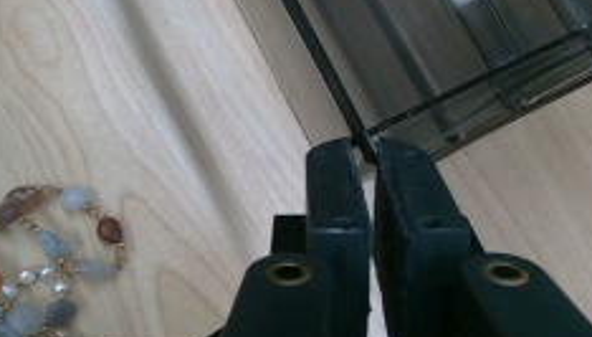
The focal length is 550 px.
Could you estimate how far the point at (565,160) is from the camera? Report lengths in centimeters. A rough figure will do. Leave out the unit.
22

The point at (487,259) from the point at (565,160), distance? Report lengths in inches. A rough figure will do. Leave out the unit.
7

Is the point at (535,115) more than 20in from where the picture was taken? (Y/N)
N.

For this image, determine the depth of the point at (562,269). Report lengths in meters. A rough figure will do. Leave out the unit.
0.21

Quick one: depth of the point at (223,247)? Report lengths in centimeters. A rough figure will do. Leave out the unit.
19

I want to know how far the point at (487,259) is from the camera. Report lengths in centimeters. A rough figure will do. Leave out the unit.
7

